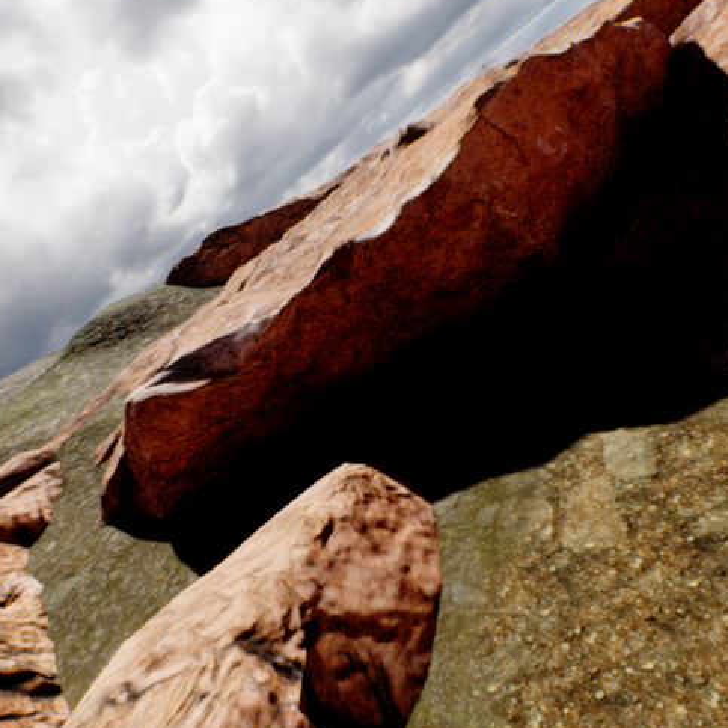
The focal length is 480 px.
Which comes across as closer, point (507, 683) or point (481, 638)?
point (507, 683)

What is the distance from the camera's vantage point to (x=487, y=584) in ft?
41.2

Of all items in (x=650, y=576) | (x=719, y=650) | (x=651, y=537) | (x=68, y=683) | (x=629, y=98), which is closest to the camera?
(x=719, y=650)

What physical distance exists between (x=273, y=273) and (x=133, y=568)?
56.7 feet

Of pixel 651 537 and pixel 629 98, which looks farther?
pixel 629 98

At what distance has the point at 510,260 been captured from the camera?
76.7 ft

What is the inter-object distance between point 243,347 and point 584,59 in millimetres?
21964

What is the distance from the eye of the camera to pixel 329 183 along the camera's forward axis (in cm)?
7123

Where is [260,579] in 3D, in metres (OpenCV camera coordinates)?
(-2.77, 5.65, 12.19)

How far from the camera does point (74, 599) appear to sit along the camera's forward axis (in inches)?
746

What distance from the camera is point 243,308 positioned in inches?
883

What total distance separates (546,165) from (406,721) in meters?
22.4

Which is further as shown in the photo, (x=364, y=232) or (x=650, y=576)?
(x=364, y=232)

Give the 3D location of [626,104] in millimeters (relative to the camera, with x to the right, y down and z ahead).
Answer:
(15096, -15069, 30325)

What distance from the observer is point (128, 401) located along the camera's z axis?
64.3ft

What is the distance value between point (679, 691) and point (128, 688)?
1145 centimetres

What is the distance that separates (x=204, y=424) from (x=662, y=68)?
34080 millimetres

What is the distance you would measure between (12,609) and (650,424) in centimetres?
2514

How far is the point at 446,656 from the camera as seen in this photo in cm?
1138

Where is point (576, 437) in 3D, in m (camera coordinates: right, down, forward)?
(6.56, 2.33, 15.60)

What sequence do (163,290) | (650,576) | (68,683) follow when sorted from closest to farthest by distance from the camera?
(650,576), (68,683), (163,290)

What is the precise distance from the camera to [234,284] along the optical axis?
1277 inches

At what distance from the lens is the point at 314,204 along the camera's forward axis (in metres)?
67.7
